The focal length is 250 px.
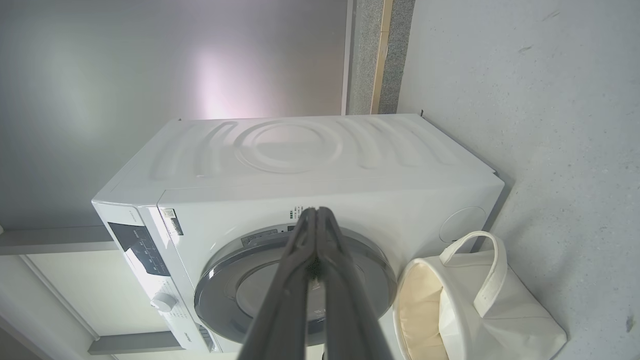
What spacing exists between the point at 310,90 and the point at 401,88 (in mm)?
474

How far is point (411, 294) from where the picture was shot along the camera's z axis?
0.670m

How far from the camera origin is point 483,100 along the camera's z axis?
0.599 metres

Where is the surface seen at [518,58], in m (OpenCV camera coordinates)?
(0.401, -0.246, 0.500)

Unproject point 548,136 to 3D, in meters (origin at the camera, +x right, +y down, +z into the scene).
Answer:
(0.415, -0.079, 0.451)

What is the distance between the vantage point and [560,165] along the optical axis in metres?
0.433

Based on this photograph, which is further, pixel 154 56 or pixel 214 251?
pixel 154 56

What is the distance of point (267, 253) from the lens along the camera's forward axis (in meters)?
0.493

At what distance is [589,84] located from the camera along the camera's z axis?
1.236 feet

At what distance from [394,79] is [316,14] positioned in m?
0.485

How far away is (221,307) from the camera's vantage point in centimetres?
60.8

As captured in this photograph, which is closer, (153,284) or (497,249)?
(497,249)

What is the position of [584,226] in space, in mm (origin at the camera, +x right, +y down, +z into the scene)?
(426, 75, 396)

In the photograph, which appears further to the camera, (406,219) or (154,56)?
(154,56)

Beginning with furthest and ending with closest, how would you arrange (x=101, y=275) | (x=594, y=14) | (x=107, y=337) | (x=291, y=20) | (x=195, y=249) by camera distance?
(x=107, y=337), (x=101, y=275), (x=291, y=20), (x=195, y=249), (x=594, y=14)

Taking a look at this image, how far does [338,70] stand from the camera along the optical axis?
49.18 inches

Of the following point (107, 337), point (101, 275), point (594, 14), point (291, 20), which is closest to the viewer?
point (594, 14)

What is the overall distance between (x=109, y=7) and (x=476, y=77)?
1416 millimetres

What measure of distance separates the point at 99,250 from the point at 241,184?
1397 mm

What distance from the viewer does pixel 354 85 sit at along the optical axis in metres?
1.171

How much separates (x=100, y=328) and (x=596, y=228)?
8.100 feet

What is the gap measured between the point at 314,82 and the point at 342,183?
2.968 ft

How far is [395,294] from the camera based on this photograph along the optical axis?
0.619 m
